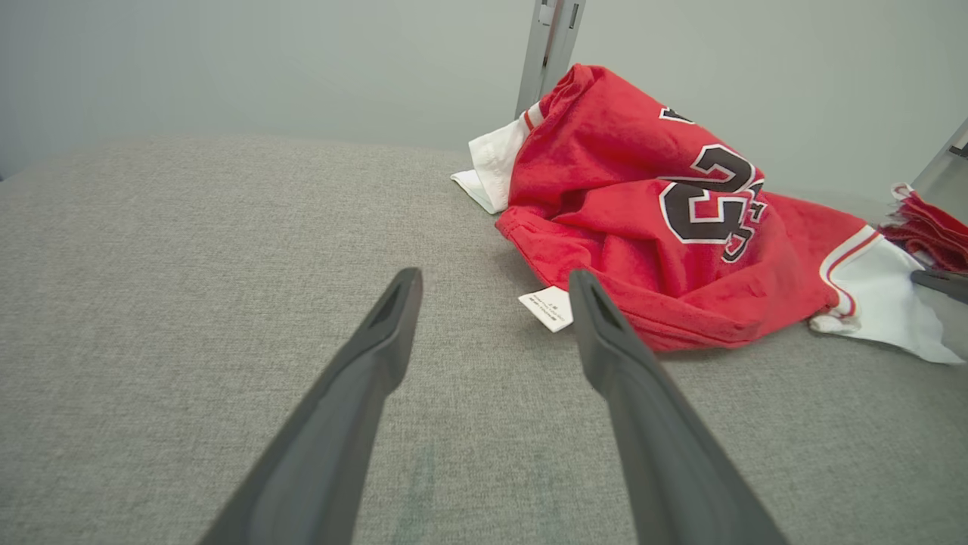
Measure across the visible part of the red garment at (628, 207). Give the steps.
Physical size ≈ 21.9 cm
Endpoints: (522, 145), (810, 315)
Apparent size = √((810 − 522)² + (315 − 145)²) = 334 px
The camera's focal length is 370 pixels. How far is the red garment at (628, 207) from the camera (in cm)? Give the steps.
Depth = focal length × physical size ÷ apparent size = 370 × 21.9 ÷ 334 = 24.3 cm
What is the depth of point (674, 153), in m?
0.235
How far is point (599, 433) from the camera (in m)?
0.170
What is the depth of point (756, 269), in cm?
21.3
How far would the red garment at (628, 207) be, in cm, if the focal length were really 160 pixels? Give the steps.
Depth = focal length × physical size ÷ apparent size = 160 × 21.9 ÷ 334 = 10.5 cm
